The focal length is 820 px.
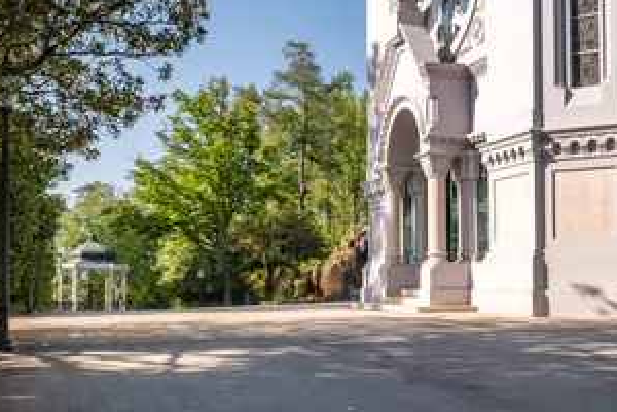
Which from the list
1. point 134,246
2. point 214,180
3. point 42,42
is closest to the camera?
point 42,42

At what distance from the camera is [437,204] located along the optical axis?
22.0 m

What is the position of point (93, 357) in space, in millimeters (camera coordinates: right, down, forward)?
(-3180, 2237, 11946)

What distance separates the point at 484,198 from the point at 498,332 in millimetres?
7417

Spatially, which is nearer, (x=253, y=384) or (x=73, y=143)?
(x=253, y=384)

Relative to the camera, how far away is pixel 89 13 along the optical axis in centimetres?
1079

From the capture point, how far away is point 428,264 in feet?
71.0

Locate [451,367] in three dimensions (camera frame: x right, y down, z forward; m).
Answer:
(1.75, 2.00, 10.48)

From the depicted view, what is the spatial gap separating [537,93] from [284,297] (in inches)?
847

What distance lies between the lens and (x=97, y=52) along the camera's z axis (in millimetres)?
12106

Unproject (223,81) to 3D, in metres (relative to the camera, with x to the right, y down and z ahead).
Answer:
(-4.66, -6.75, 44.35)

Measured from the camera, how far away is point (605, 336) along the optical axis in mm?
13736

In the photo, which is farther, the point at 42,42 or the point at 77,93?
the point at 77,93

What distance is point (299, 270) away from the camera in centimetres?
3947

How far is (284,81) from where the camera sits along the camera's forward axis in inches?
1977

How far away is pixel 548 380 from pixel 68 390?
5277 millimetres

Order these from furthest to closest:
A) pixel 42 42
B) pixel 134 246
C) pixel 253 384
pixel 134 246 → pixel 42 42 → pixel 253 384

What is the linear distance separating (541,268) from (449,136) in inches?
185

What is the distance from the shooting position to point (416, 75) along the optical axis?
22.8 metres

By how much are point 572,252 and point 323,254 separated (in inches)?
860

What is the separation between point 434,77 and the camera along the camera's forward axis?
21.9 meters

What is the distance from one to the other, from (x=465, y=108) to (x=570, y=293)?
604 centimetres

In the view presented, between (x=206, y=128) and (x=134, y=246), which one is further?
(x=134, y=246)
